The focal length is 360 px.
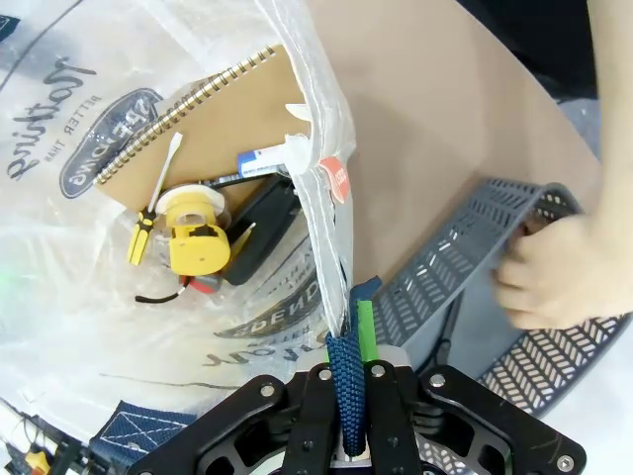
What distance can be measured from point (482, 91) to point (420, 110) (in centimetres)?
7.6

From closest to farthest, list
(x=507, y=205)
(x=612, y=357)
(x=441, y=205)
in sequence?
(x=507, y=205) < (x=441, y=205) < (x=612, y=357)

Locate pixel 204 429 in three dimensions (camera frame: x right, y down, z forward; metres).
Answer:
(-0.030, 0.048, 0.082)

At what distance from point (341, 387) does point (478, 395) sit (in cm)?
4.0

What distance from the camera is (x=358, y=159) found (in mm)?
360

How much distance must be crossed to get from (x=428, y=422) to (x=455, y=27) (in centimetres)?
37.7

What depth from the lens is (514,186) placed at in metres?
0.30

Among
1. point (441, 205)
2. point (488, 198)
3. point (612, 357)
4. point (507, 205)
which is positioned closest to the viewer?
point (507, 205)

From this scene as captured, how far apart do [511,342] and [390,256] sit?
0.23 meters

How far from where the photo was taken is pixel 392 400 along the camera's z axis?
0.294 feet

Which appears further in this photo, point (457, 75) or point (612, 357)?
point (612, 357)

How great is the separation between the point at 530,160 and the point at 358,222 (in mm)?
218

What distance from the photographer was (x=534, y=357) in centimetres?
39.6

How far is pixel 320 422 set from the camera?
85 millimetres

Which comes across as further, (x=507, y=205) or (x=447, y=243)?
(x=447, y=243)

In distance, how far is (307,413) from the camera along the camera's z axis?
0.292 feet

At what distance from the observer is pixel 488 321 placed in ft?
1.39

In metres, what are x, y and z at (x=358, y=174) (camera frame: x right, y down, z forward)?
(0.043, -0.073, 0.365)

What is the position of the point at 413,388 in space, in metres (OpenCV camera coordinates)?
(0.029, 0.043, 0.099)

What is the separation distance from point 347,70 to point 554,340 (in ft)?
1.33

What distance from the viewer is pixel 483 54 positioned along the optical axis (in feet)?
1.06

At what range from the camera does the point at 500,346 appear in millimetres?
437

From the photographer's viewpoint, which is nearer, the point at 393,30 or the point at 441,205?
the point at 393,30
